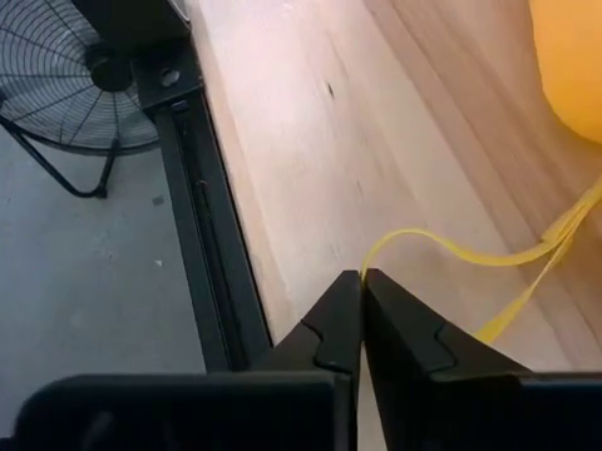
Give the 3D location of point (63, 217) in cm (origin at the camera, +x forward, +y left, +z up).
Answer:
(118.5, 66.2, 2.3)

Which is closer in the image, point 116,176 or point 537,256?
point 537,256

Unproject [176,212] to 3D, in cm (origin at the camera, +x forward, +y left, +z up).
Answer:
(13.6, 4.0, 0.4)

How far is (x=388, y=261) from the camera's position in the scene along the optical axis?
0.116 metres

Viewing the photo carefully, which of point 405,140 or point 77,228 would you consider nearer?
point 405,140

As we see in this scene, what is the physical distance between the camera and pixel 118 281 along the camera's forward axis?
1.075 m

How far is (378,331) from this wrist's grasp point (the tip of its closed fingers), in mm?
25

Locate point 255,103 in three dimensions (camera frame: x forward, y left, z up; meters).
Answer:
(0.145, 0.016, 0.043)

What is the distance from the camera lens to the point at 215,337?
119 millimetres

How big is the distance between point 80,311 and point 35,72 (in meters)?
0.569

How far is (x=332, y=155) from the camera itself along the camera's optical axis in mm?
132

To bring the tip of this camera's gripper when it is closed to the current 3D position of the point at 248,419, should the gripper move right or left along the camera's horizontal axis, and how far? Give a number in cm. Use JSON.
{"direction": "left", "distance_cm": 2.3}

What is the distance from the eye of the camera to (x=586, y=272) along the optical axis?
0.103 meters

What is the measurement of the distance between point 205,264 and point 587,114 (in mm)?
123

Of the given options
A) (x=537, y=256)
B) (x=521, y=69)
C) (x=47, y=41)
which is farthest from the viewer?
(x=47, y=41)

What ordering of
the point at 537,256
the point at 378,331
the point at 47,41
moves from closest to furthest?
1. the point at 378,331
2. the point at 537,256
3. the point at 47,41

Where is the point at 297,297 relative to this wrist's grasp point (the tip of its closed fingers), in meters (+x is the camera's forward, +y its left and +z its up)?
(0.010, 0.019, -0.003)

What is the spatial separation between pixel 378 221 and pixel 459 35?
7.4 centimetres

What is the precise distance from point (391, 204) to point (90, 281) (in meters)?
1.136

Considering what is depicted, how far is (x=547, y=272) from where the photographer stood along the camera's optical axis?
0.344ft

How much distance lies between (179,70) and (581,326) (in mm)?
151

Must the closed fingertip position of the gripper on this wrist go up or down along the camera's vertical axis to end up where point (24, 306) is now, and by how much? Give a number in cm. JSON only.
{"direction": "down", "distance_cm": 19.4}

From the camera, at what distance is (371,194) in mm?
124

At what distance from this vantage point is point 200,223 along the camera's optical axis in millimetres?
134

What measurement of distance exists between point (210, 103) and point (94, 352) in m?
1.049

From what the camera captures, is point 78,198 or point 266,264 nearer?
point 266,264

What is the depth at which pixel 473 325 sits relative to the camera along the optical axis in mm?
105
